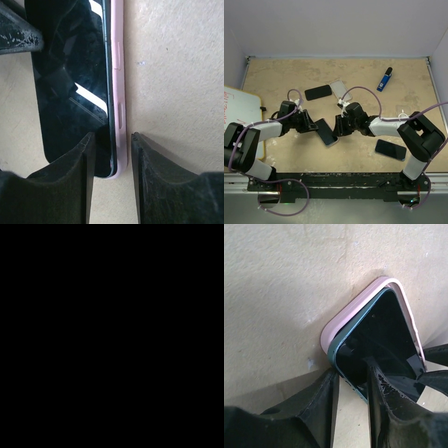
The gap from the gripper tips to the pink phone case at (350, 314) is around 0.042 m.
